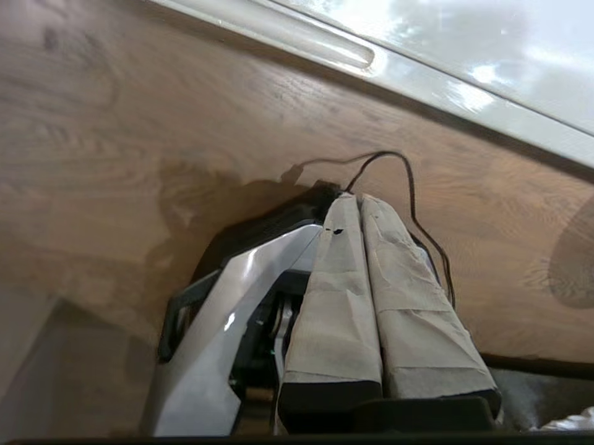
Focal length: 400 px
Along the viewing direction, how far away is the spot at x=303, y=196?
91.0 centimeters

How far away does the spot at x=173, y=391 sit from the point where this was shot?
77.9 centimeters

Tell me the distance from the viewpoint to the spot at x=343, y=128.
85.8 centimeters

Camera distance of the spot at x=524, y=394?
110.4 centimeters

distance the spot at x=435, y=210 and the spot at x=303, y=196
34.4 centimeters

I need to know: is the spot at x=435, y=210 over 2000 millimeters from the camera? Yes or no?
no

